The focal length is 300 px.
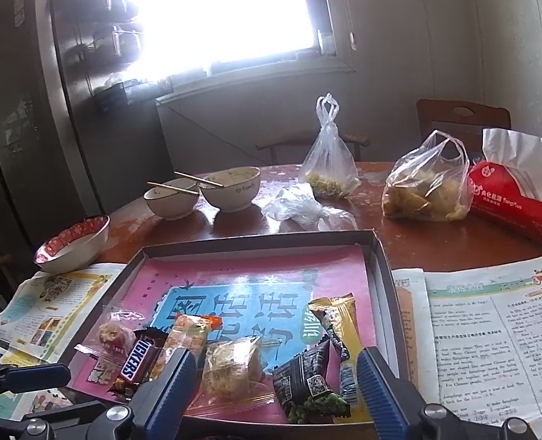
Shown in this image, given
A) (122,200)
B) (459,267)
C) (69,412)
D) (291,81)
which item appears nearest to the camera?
(69,412)

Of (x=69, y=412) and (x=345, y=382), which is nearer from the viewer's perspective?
(x=69, y=412)

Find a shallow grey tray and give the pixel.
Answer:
(385,275)

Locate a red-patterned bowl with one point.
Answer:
[75,243]

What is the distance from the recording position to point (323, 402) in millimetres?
154

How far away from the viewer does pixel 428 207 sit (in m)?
0.395

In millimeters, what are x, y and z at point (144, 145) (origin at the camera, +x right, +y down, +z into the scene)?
(-552, -345, 1220)

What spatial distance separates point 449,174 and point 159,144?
1.268 m

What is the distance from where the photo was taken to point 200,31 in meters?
1.229

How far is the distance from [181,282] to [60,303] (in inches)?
8.79

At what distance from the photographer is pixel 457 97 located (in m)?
1.094

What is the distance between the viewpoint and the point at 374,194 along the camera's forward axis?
1.728 ft

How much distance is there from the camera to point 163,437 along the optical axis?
0.224ft

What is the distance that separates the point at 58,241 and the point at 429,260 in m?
0.661

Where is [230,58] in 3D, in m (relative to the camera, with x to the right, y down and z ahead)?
(-0.193, -0.782, 1.285)

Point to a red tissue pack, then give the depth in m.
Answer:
(519,206), 0.325 m

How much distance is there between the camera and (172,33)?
1.233m

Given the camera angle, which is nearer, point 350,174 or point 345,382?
point 345,382

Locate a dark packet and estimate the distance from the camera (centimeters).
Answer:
(312, 382), 16.4 centimeters

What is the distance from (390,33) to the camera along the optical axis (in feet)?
3.420

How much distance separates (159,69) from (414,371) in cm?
140.6
